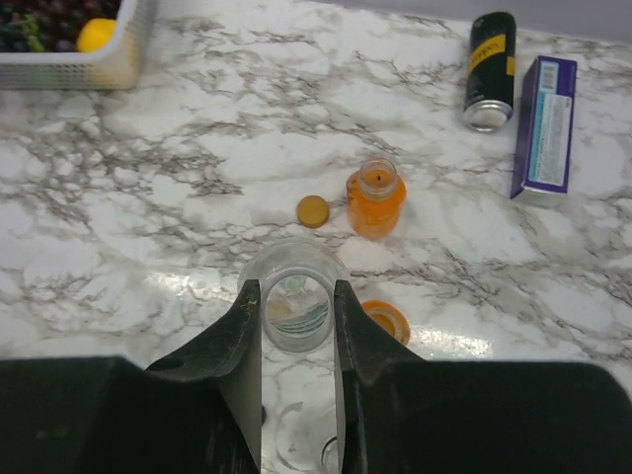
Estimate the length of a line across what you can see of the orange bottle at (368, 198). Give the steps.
True size ≈ 6.0 cm
Endpoints: (348, 198), (404, 198)
Size in pixels = 404 - 348 = 56 px
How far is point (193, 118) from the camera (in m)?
0.536
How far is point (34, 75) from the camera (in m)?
0.513
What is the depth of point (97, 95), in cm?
55.9
